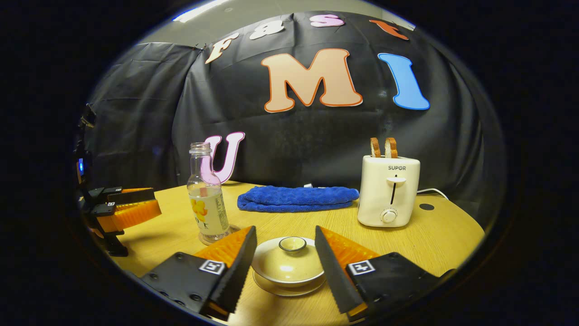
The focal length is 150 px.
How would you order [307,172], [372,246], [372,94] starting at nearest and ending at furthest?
[372,246]
[372,94]
[307,172]

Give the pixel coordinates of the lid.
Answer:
(292,245)

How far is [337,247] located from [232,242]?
0.09m

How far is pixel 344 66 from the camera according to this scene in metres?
0.42

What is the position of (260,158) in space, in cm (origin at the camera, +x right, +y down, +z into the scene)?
(-13.8, -4.5, 66.4)

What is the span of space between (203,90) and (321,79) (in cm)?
77.5

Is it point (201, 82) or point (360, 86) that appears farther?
point (201, 82)

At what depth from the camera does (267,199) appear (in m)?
0.41

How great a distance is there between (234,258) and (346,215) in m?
0.34

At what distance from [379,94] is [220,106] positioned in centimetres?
78.4

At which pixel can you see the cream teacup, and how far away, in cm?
(288, 267), 12.1 cm

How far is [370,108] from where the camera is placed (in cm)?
43.3

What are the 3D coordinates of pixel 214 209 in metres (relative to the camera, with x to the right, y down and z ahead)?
(-0.130, 0.084, 0.216)

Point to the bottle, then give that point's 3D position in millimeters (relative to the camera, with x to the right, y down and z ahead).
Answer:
(208,199), at (-136, 62, 210)

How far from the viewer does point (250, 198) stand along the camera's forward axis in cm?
40.6

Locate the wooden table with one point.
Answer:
[443,235]

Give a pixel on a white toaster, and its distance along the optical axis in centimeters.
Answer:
[390, 190], 23.6 centimeters

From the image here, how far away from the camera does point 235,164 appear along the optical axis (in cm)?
72.6

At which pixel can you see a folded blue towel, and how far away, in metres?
(296, 198), 0.414 metres

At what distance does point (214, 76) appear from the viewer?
26.51 inches

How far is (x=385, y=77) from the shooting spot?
1.211 ft

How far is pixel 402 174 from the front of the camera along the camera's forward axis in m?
0.22

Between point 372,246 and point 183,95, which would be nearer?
point 372,246
